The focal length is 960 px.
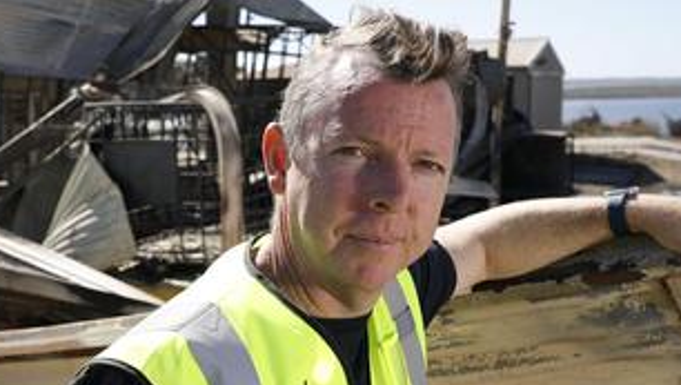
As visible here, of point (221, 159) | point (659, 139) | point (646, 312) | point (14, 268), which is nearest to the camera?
point (646, 312)

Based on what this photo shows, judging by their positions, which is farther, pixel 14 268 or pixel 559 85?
pixel 559 85

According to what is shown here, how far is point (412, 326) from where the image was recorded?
2014mm

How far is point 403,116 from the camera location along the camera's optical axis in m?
1.62

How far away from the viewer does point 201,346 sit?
4.74ft

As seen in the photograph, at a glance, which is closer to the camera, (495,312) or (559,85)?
(495,312)

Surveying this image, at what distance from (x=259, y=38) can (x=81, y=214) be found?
880 cm

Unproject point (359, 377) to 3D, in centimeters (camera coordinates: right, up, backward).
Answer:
(4, -34, -177)

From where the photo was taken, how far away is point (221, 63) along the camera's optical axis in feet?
49.7

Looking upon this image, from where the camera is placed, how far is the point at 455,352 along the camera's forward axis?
3.37 metres

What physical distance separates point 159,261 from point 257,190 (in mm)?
2504

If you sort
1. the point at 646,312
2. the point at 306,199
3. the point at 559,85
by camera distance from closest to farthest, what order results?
1. the point at 306,199
2. the point at 646,312
3. the point at 559,85

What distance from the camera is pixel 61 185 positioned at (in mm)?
7098

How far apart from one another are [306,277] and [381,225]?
18cm

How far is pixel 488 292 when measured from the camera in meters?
3.08

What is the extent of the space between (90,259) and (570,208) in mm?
3848

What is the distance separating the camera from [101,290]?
13.4 feet

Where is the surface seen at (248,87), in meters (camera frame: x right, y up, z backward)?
(-1.45, 1.63, -15.23)

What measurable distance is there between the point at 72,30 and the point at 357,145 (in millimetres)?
12166

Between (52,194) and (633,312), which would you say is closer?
(633,312)

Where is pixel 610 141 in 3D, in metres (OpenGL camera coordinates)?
(10.32, 1.92, -37.58)

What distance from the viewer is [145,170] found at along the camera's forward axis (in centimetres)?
723

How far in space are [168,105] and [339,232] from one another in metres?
5.71
